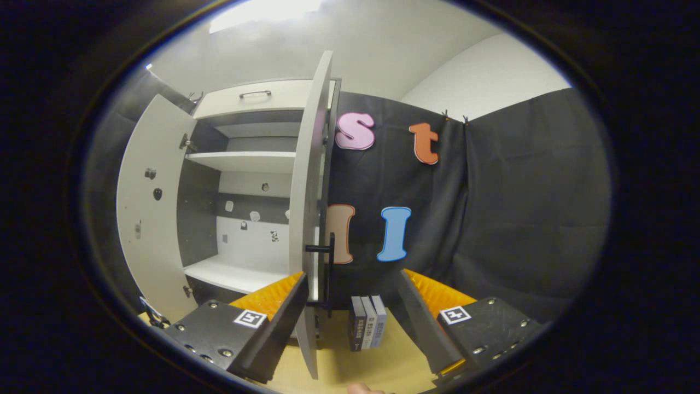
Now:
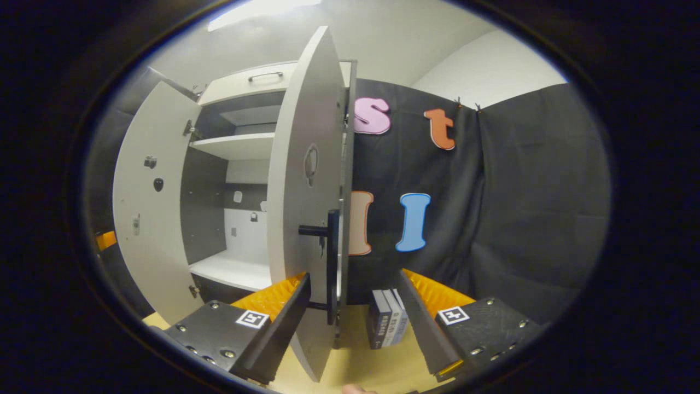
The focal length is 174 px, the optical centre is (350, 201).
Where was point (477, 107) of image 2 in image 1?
[464, 119]
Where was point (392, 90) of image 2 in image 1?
[379, 105]
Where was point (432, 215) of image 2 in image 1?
[413, 228]
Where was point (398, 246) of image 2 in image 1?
[379, 256]
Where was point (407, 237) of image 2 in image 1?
[387, 248]
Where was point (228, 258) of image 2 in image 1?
[220, 262]
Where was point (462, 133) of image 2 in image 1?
[447, 147]
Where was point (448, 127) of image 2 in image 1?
[433, 141]
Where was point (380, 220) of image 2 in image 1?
[361, 232]
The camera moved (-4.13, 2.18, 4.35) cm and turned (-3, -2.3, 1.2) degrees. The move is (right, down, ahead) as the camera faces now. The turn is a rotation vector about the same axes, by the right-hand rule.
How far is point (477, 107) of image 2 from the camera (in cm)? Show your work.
Same point in image 1: (464, 119)
Lens distortion: too large to triangulate
Depth by eye ~ 74.6 cm
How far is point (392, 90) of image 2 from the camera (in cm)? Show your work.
Same point in image 1: (379, 105)
Lens distortion: too large to triangulate
Depth by eye ~ 71.6 cm
